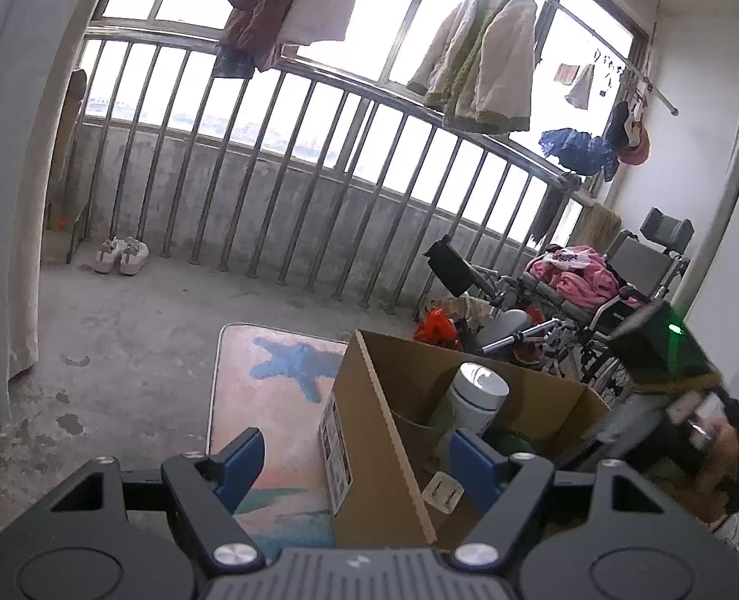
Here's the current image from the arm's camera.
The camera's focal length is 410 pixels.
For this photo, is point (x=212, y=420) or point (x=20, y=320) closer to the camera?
point (x=212, y=420)

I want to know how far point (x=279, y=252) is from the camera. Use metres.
I'd estimate 1.93 m.

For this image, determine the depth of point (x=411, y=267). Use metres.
2.09 m from the camera.

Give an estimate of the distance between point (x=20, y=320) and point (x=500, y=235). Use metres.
They're about 2.13 m apart.

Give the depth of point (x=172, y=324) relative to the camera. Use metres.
Its depth is about 1.29 m.

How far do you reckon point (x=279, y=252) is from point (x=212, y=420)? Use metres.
Around 1.66 m, point to point.

